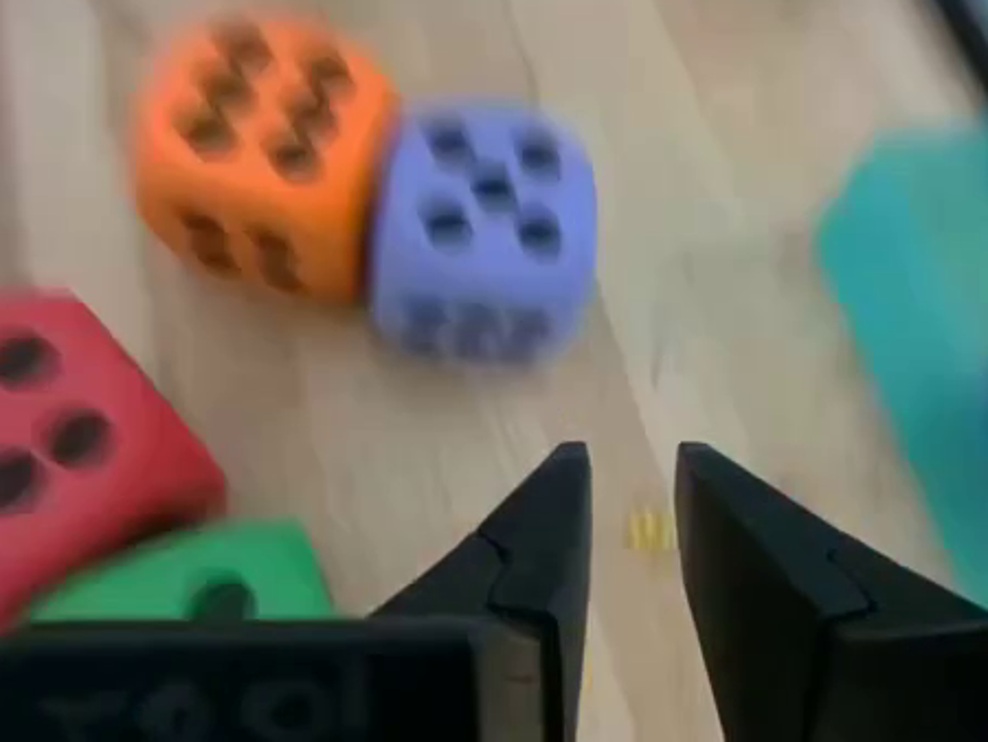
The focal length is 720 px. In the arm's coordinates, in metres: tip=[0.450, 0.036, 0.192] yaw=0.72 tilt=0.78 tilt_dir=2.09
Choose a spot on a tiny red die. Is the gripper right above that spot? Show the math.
Tiny red die: at (34, 459)
Where the gripper would land: (492, 581)
Error right in the image: about -0.133 m
Error up in the image: about 0.021 m
Image right, in the arm's axes = (cos(yaw), sin(yaw)) = (cos(0.72), sin(0.72)) = (0.752, 0.659)
Image up, in the arm's axes = (-sin(yaw), cos(yaw)) = (-0.659, 0.752)
Move = error right * image right + error up * image up = -0.133 * (0.752, 0.659) + 0.021 * (-0.659, 0.752) = (-0.114, -0.072) m
Target = tip + move = (0.450, 0.036) + (-0.114, -0.072) = (0.336, -0.036) m
Length of the move = sqrt((-0.114)^2 + (-0.072)^2) = 0.135 m
Lined up (within 0.02 m)? 0.135 >= 0.02, so no
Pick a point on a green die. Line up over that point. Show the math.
Green die: at (229, 574)
Where the gripper would land: (492, 581)
Error right in the image: about -0.080 m
Error up in the image: about -0.007 m
Image right, in the arm's axes = (cos(yaw), sin(yaw)) = (cos(0.72), sin(0.72)) = (0.752, 0.659)
Image up, in the arm's axes = (-sin(yaw), cos(yaw)) = (-0.659, 0.752)
Move = error right * image right + error up * image up = -0.080 * (0.752, 0.659) + (-0.007) * (-0.659, 0.752) = (-0.056, -0.058) m
Target = tip + move = (0.450, 0.036) + (-0.056, -0.058) = (0.394, -0.022) m
Length of the move = sqrt((-0.056)^2 + (-0.058)^2) = 0.081 m
Lined up already (within 0.02 m)? 0.081 >= 0.02, so no
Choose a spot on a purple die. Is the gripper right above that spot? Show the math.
Purple die: at (486, 207)
Where the gripper would land: (492, 581)
Error right in the image: about -0.016 m
Error up in the image: about 0.118 m
Image right, in the arm's axes = (cos(yaw), sin(yaw)) = (cos(0.72), sin(0.72)) = (0.752, 0.659)
Image up, in the arm's axes = (-sin(yaw), cos(yaw)) = (-0.659, 0.752)
Move = error right * image right + error up * image up = -0.016 * (0.752, 0.659) + 0.118 * (-0.659, 0.752) = (-0.090, 0.078) m
Target = tip + move = (0.450, 0.036) + (-0.090, 0.078) = (0.360, 0.114) m
Length of the move = sqrt((-0.090)^2 + 0.078^2) = 0.119 m
Lined up (within 0.02 m)? 0.119 >= 0.02, so no
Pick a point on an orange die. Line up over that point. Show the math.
Orange die: at (266, 108)
Where the gripper would land: (492, 581)
Error right in the image: about -0.092 m
Error up in the image: about 0.143 m
Image right, in the arm's axes = (cos(yaw), sin(yaw)) = (cos(0.72), sin(0.72)) = (0.752, 0.659)
Image up, in the arm's axes = (-sin(yaw), cos(yaw)) = (-0.659, 0.752)
Move = error right * image right + error up * image up = -0.092 * (0.752, 0.659) + 0.143 * (-0.659, 0.752) = (-0.163, 0.047) m
Target = tip + move = (0.450, 0.036) + (-0.163, 0.047) = (0.287, 0.083) m
Length of the move = sqrt((-0.163)^2 + 0.047^2) = 0.170 m
Lined up already (within 0.02 m)? 0.170 >= 0.02, so no
